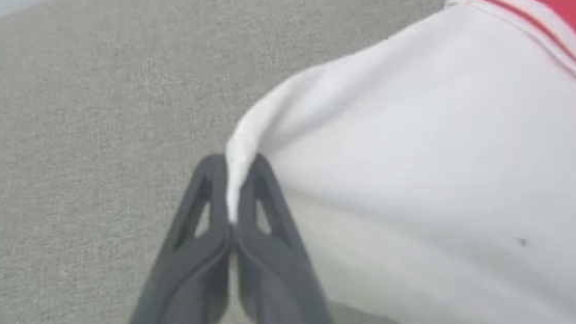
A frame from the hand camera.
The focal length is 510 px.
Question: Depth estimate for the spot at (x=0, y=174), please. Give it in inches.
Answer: 12.5 inches.

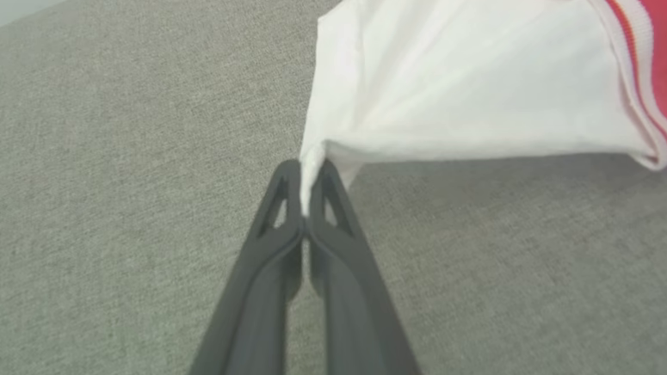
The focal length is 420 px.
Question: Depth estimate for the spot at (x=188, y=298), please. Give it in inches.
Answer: 6.2 inches.

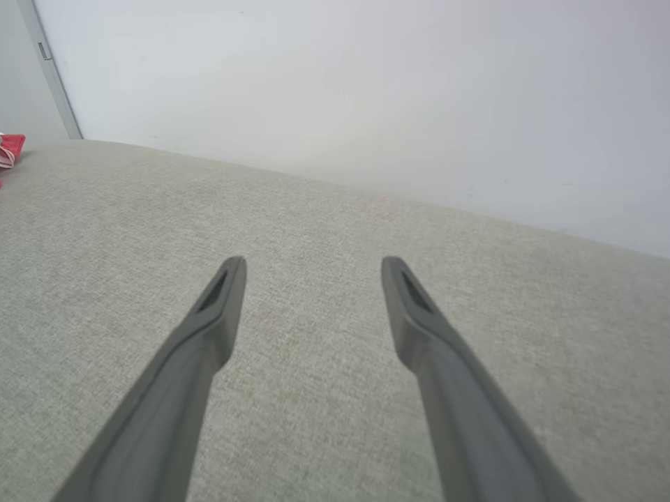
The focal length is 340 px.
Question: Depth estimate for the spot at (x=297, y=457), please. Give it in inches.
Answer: 5.1 inches.

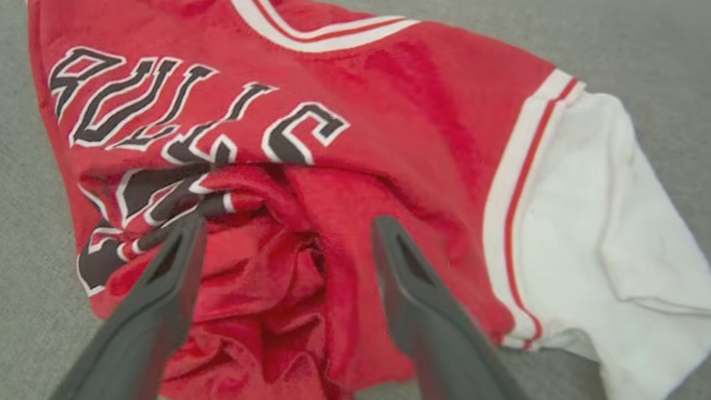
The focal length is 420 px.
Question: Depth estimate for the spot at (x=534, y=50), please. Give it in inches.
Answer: 10.3 inches.

